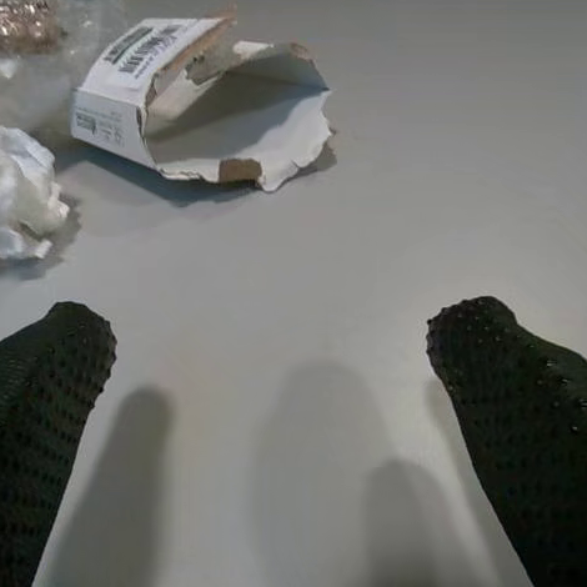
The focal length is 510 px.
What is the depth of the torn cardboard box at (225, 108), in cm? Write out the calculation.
Physical size ≈ 10.5 cm
Edge pixels: (100, 58), (322, 147)
Apparent size = sqrt((322 - 100)^2 + (147 - 58)^2) = 239 px
Depth = focal length * physical size / apparent size = 510 * 10.5 / 239 = 22.4 cm
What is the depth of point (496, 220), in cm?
18.0
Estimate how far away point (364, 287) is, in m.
0.16
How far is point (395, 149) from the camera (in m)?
0.23
